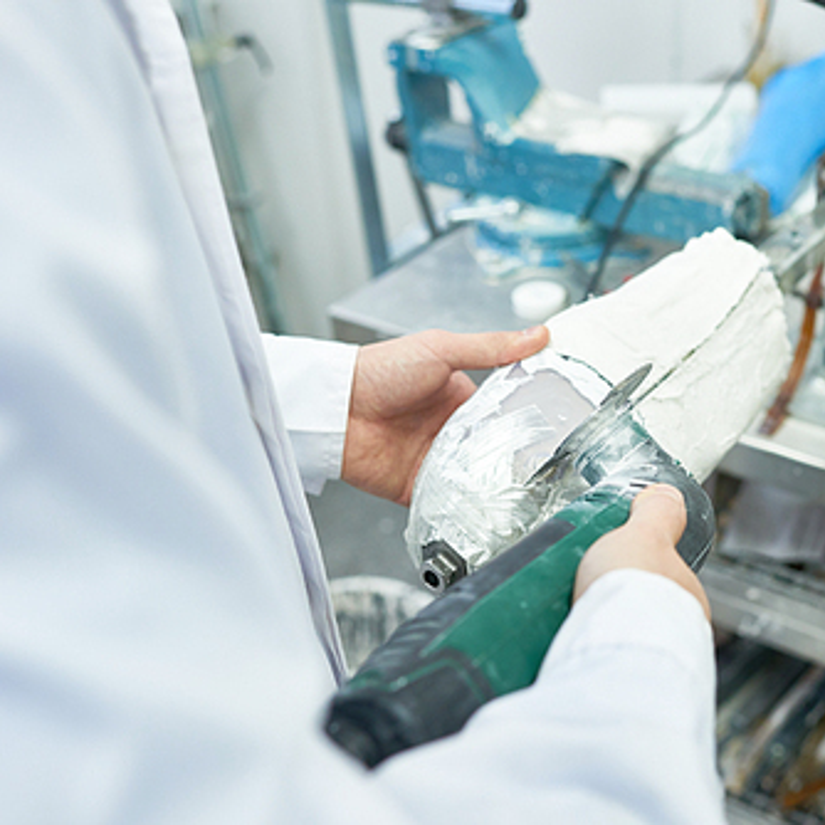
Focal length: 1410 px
**Which one is farther, camera-wise: the green power tool @ (510, 596) or the lab coat sleeve @ (312, 401)?**
The lab coat sleeve.

**Taking depth into account, what's the distance between the lab coat sleeve @ (312, 401) and the green power tool @ (510, 596) in cm? No need to be exact.**
Roughly 33 cm.

